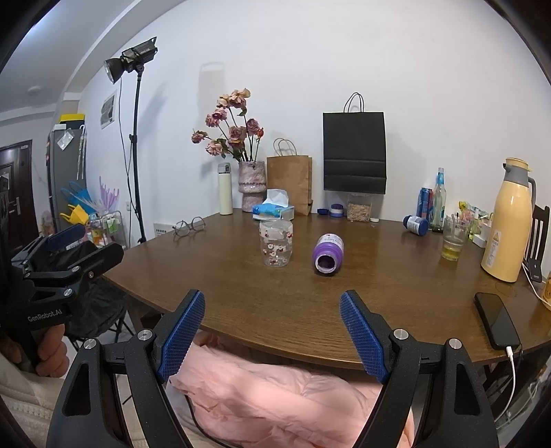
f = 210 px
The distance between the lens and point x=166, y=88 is 109.2 centimeters.
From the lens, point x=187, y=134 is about 113.2 centimeters away.
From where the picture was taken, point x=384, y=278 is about 38.6 centimeters away.
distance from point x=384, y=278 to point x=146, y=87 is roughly 191.8 centimeters
